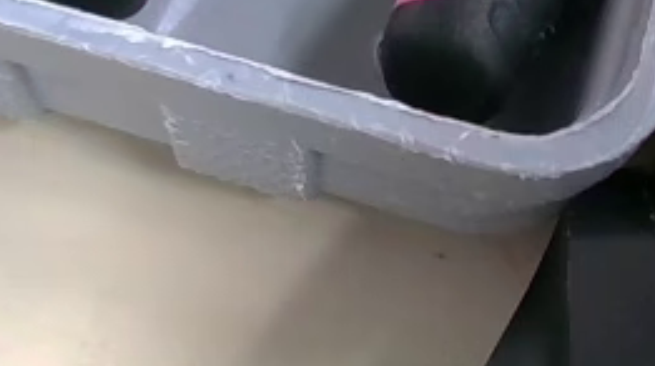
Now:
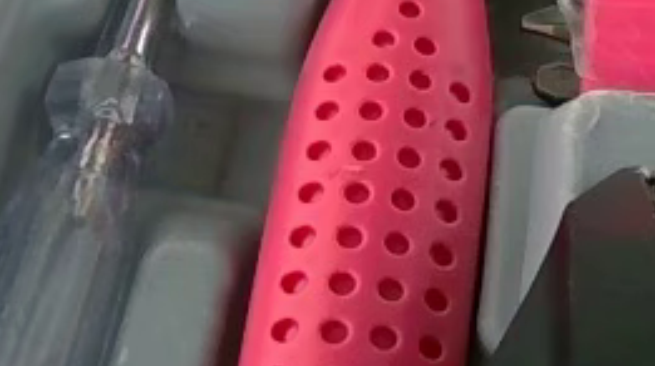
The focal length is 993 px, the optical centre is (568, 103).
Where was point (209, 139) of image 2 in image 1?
out of view
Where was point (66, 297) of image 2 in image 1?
out of view
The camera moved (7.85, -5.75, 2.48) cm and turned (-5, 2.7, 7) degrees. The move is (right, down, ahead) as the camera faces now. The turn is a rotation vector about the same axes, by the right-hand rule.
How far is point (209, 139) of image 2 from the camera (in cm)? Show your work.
Match in image 1: out of view, so can't triangulate
Estimated depth ≈ 10.5 cm
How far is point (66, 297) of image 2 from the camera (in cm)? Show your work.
Match in image 1: out of view, so can't triangulate
Estimated depth ≈ 9.1 cm
